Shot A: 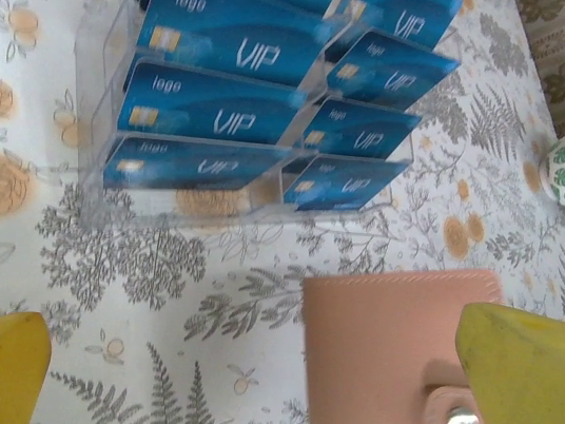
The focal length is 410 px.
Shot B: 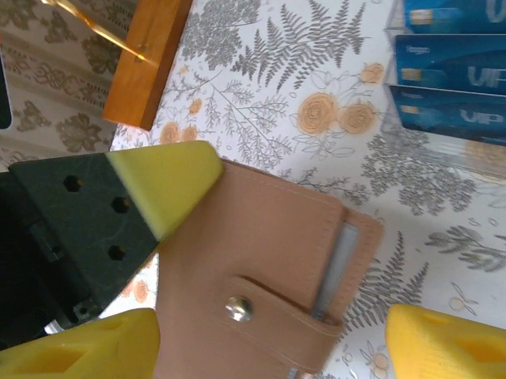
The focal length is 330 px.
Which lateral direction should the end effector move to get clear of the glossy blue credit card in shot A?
right
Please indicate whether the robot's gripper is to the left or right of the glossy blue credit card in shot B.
left
